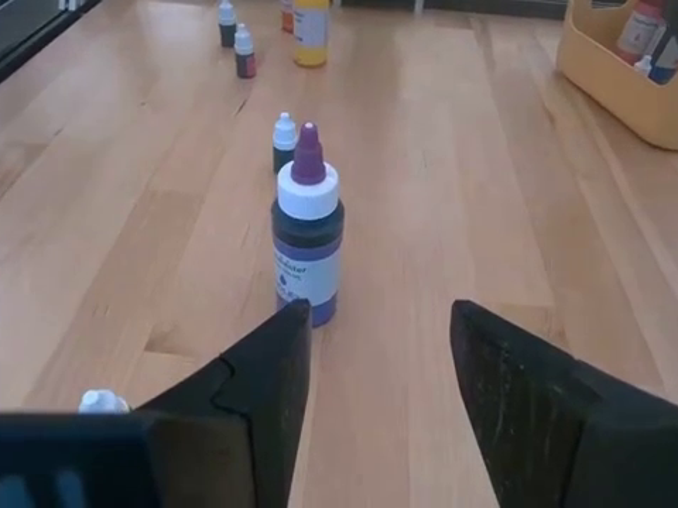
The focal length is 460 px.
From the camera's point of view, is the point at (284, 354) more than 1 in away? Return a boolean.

true

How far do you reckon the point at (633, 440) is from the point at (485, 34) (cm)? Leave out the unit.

58.3

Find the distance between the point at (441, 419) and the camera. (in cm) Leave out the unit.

22.2

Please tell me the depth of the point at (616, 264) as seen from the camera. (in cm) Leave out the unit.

29.6

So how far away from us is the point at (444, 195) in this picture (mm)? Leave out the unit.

337

